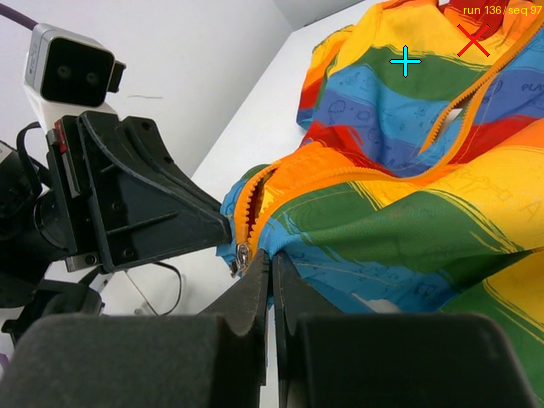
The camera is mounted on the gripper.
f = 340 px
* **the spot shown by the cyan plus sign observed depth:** 41 cm
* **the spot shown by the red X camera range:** 36 cm
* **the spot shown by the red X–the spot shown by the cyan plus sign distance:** 8 cm
